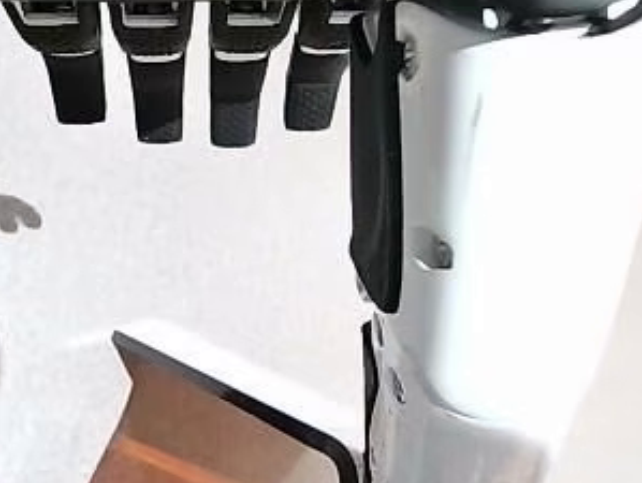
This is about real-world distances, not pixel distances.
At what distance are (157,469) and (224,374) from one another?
0.336 ft

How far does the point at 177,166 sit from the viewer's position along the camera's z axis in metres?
0.648

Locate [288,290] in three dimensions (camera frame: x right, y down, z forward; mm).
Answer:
(-35, 50, 708)

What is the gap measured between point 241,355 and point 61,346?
17.6cm

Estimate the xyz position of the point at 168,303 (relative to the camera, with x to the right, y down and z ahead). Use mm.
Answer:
(-140, 58, 626)

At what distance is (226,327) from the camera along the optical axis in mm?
660

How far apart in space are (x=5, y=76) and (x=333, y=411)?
0.450m

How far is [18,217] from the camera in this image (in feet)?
1.802

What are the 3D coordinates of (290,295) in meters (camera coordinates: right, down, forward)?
(-0.033, 0.054, 0.708)

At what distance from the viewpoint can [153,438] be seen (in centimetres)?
59.8

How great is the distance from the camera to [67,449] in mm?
555

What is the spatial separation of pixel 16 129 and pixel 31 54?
0.234 ft

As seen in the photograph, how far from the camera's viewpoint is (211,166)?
0.671m

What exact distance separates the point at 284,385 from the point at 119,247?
214mm

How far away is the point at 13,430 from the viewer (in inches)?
20.90

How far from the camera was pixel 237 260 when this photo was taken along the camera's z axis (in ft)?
2.216

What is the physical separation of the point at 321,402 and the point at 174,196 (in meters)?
0.252

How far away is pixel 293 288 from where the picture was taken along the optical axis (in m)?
0.711
